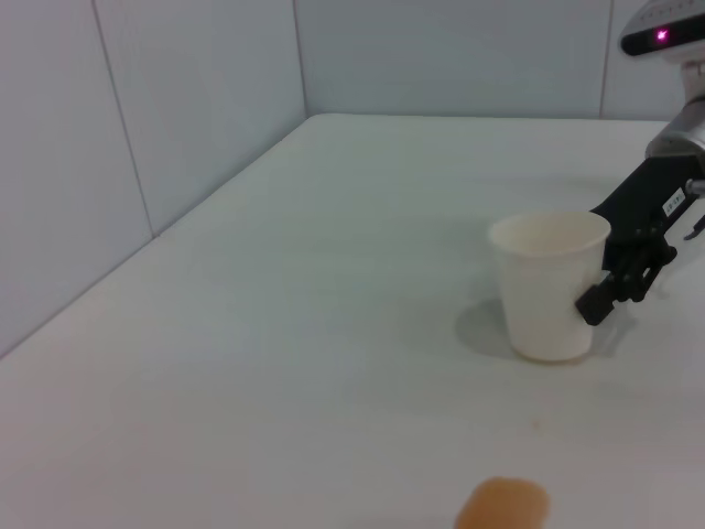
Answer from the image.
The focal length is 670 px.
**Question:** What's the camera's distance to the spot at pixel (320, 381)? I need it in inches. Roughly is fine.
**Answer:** Roughly 18 inches

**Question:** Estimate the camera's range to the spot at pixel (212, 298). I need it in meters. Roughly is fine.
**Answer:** Roughly 0.55 meters

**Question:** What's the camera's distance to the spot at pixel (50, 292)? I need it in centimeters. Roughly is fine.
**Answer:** Roughly 54 centimeters

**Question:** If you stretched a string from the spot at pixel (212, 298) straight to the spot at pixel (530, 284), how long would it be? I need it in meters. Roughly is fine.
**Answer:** Roughly 0.26 meters

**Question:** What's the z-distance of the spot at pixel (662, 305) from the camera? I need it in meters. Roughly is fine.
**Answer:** Roughly 0.49 meters

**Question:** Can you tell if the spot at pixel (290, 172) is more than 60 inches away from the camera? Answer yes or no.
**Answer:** No

